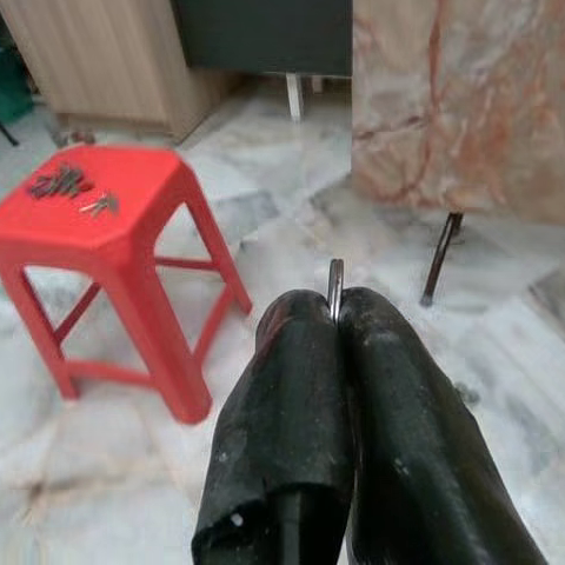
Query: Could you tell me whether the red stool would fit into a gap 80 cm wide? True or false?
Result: True.
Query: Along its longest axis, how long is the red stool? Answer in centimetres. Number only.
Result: 55.5
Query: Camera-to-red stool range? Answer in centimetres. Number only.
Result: 66.5
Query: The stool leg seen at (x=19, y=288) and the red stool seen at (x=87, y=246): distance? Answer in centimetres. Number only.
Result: 20.5
